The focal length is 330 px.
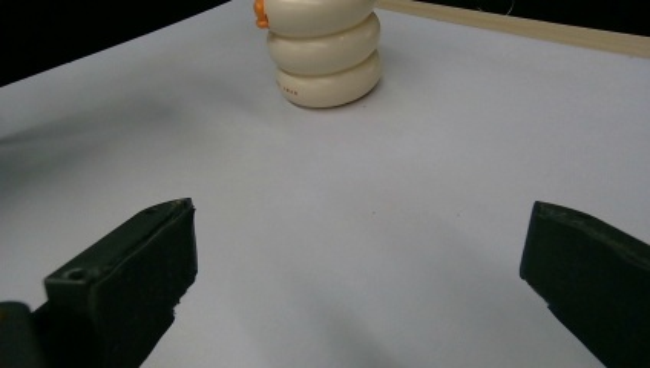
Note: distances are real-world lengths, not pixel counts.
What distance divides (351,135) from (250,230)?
0.374 ft

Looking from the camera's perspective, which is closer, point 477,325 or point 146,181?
point 477,325

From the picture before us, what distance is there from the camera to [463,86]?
298 millimetres

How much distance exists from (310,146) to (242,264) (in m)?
0.114

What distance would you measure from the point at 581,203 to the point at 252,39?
0.429 m

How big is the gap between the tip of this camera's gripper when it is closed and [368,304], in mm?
82

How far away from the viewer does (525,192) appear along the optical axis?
0.205 metres

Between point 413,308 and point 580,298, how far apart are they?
0.105 metres

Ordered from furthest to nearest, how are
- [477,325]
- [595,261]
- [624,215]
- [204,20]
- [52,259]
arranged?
1. [204,20]
2. [52,259]
3. [624,215]
4. [477,325]
5. [595,261]

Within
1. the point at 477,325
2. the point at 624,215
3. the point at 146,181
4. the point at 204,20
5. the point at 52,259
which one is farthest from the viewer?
the point at 204,20

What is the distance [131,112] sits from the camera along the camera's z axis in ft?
1.212

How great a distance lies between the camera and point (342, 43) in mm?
263

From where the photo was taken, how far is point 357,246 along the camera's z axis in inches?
7.83

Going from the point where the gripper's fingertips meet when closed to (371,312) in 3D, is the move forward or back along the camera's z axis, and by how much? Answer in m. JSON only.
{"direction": "forward", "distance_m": 0.057}

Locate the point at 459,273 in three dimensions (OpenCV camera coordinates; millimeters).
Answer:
(72, 47, 176)

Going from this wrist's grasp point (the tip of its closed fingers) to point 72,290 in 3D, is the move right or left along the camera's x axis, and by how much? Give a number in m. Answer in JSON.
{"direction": "left", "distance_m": 0.051}

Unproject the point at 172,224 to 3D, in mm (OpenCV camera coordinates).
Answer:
(-35, 9, 77)

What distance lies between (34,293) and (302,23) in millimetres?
260

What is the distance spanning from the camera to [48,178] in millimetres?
305

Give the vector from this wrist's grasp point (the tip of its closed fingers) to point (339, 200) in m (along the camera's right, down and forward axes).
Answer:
(0.002, 0.002, 0.115)

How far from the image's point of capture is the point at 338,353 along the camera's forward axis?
158mm

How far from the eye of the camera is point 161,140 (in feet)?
1.046

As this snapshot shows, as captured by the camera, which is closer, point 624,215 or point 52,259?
point 624,215

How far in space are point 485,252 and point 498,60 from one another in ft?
0.738

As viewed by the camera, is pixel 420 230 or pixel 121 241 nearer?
pixel 121 241

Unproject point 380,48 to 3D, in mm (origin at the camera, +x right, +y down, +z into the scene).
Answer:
(65, -157, 379)

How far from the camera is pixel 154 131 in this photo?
0.333m
